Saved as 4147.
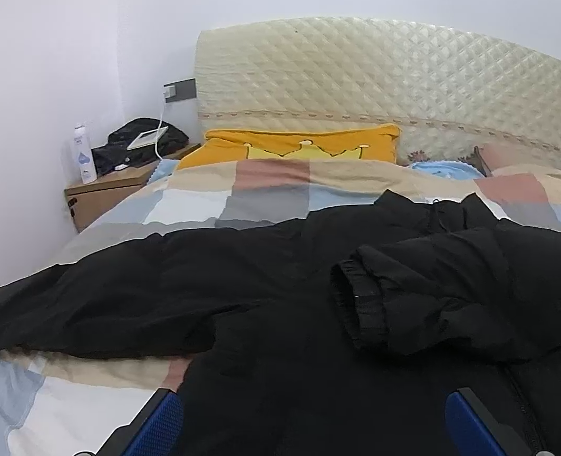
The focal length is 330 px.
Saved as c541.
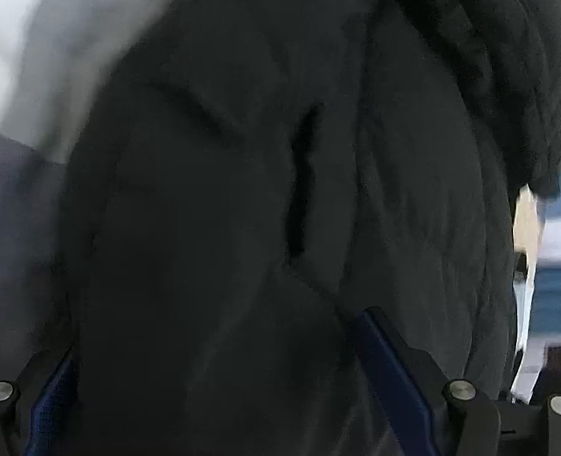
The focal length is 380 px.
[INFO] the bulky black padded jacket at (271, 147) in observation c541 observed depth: 0.115 m
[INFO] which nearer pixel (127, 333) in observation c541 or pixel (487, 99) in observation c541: pixel (127, 333) in observation c541
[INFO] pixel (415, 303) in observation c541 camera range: 0.168 m
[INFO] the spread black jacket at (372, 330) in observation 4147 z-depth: 0.235 m
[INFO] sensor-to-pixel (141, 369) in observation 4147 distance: 0.307 m
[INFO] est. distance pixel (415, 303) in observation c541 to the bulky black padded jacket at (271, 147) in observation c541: 0.104 m
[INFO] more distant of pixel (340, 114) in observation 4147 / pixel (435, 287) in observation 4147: pixel (340, 114) in observation 4147
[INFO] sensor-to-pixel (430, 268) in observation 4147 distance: 0.278 m
